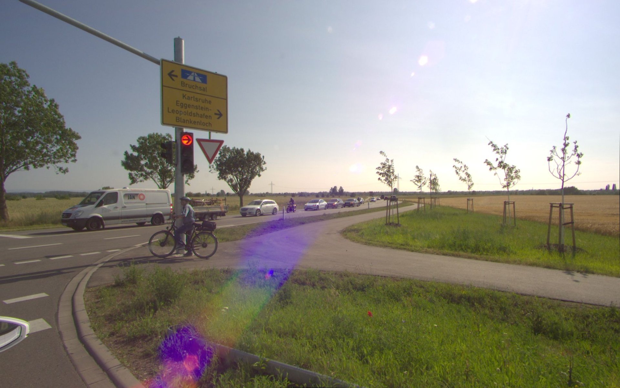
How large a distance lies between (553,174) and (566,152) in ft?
2.93

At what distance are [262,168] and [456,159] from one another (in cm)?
2982

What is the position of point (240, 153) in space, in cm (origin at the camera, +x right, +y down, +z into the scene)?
(-1059, -678, 4776)

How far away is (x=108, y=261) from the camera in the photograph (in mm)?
7900

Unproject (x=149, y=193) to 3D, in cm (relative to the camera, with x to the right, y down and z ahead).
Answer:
(-1017, -37, 1996)

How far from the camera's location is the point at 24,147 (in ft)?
97.5

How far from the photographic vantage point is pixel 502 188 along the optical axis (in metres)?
21.8

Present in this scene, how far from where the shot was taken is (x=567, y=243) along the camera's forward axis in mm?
13279

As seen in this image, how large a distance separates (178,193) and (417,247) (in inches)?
363

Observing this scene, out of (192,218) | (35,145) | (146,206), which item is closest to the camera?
(192,218)

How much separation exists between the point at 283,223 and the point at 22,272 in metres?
15.0

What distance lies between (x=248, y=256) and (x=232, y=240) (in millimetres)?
3906

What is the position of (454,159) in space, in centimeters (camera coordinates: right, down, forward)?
(1684, -459, 3716)

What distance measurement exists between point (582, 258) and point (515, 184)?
38.9ft

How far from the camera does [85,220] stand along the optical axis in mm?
16870

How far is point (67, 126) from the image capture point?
28.0 m

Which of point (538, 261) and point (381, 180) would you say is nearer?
point (538, 261)

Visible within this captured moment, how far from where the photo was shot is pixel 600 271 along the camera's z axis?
8.26 meters

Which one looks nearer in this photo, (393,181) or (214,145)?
(214,145)

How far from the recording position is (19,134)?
26.3 meters

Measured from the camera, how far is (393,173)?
821 inches

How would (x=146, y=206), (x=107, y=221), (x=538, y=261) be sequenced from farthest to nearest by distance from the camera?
(x=146, y=206) > (x=107, y=221) > (x=538, y=261)

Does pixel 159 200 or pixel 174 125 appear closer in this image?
pixel 174 125
